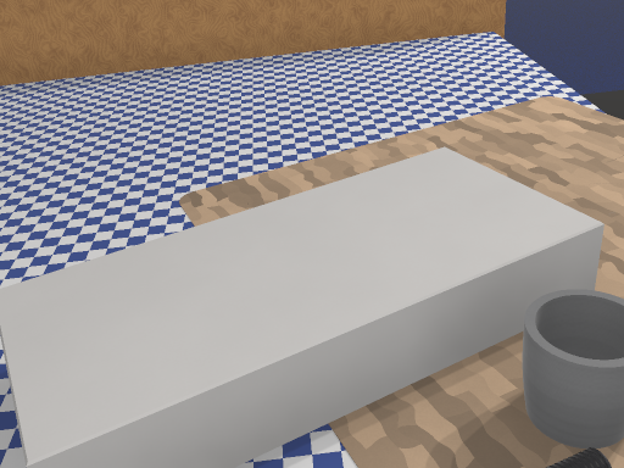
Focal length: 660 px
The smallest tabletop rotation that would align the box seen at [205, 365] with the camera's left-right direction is 28 degrees.
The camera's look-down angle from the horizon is 30 degrees.
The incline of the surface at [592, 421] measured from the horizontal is 84 degrees.
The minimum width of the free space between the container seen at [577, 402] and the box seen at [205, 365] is 0.9in.
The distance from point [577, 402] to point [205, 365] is 4.8in.
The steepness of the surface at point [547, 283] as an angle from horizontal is 90 degrees.
